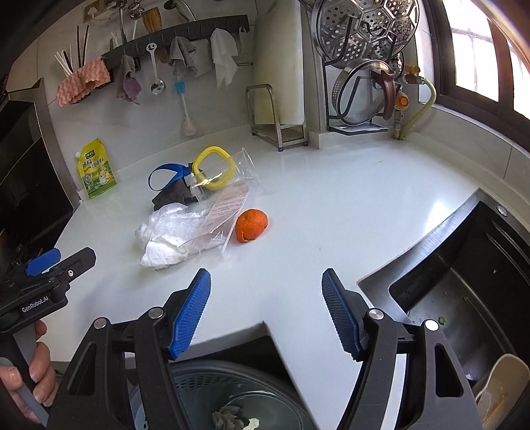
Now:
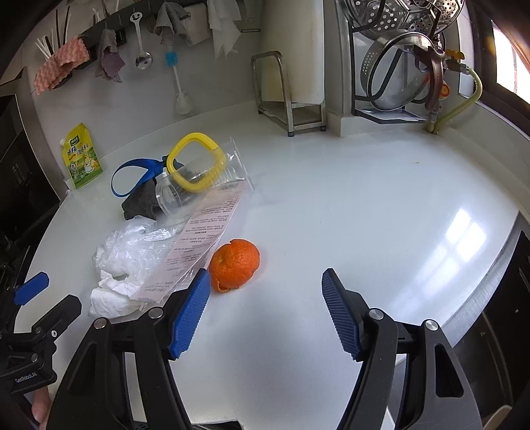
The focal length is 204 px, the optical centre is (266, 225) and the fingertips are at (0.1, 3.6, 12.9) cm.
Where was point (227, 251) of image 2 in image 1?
[248, 213]
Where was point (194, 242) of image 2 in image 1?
[221, 214]
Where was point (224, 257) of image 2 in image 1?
[246, 216]
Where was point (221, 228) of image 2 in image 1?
[240, 205]
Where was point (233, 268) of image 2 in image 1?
[252, 222]
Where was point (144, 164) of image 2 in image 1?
[174, 168]
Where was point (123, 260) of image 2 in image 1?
[168, 228]
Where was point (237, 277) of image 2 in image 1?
[255, 228]
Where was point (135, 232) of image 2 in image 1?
[174, 212]
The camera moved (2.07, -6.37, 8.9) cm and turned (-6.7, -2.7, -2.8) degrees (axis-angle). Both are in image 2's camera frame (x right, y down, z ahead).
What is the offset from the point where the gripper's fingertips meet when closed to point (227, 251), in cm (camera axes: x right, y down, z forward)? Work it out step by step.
Same point in image 1: (248, 213)
Lens distortion: small
Corrected for the turn = (248, 213) rotated by (6.7, 2.7, 2.8) degrees = (259, 188)
Disparity in y = 188 - 251 = -63 px
Pixels from centre = 188 - 225 = -37 px
Depth = (focal length · move down - pixels from centre · move ahead) / disparity = (204 · (-6.37) - (-37) · 8.9) / (-63) = (-1299.48 - (-329.3)) / (-63) = -970.18 / (-63) = 15.4 cm
Right of the camera = (x - centre x) · depth / focal length = (227 - 266) · 15.4 / 204 = -2.9 cm
Down from the camera = (y - centre y) · depth / focal length = (251 - 225) · 15.4 / 204 = 2.0 cm
From the fingertips = (right, down, depth) - fingertips = (-2.9, 2.0, 15.4) - (0.1, 3.6, 12.9) = (-3.0, -1.6, 2.5) cm
Between the fingers? no
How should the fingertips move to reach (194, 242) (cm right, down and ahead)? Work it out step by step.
Same point in image 1: (221, 214)
Lens distortion: small
Corrected for the turn = (221, 214) rotated by (6.7, 2.7, 2.8) degrees = (232, 188)
Disparity in y = 188 - 242 = -54 px
Pixels from centre = 188 - 225 = -37 px
Depth = (focal length · move down - pixels from centre · move ahead) / disparity = (204 · (-6.37) - (-37) · 8.9) / (-54) = (-1299.48 - (-329.3)) / (-54) = -970.18 / (-54) = 18.0 cm
Right of the camera ≈ -6.6 cm
Down from the camera ≈ 1.6 cm
From the fingertips = (right, down, depth) - fingertips = (-6.6, 1.6, 18.0) - (0.1, 3.6, 12.9) = (-6.7, -2.0, 5.1) cm
Between the fingers? no
